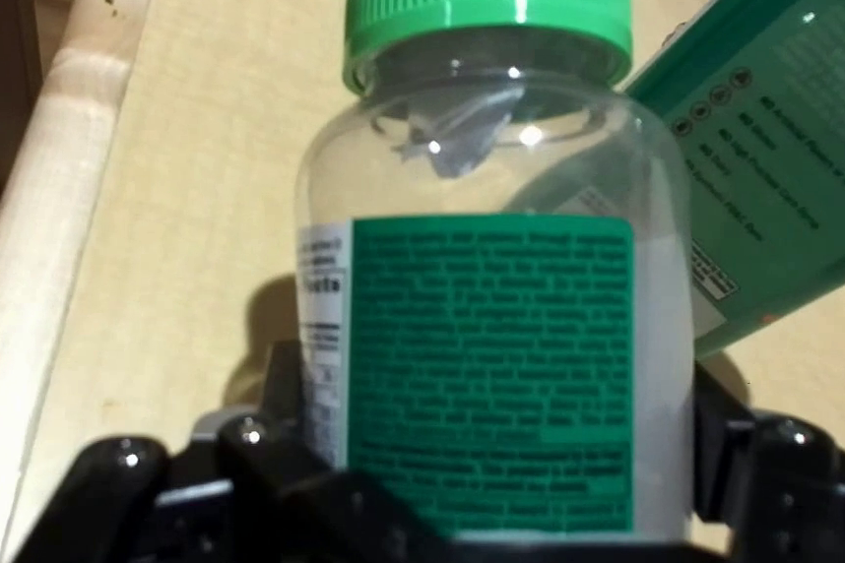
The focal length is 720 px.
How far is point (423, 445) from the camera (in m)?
0.111
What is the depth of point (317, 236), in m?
0.127
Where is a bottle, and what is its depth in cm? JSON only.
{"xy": [493, 198], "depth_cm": 11.1}
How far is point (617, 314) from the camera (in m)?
0.112
